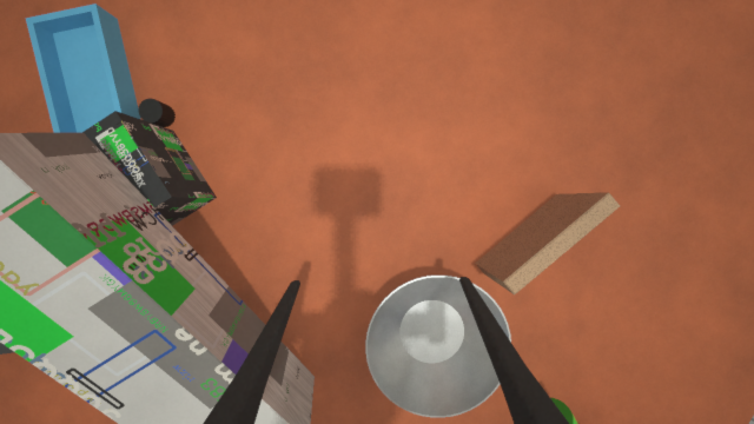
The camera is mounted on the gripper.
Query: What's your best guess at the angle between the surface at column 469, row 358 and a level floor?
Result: 38 deg
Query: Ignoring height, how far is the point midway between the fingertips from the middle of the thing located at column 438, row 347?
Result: 64 millimetres
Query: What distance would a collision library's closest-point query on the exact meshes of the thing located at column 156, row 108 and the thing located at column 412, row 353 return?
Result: 194 millimetres
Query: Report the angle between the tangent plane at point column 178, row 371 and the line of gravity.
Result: 74 deg
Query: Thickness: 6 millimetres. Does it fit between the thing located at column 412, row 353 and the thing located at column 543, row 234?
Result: yep
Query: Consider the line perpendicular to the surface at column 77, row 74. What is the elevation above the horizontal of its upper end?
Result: 90 deg
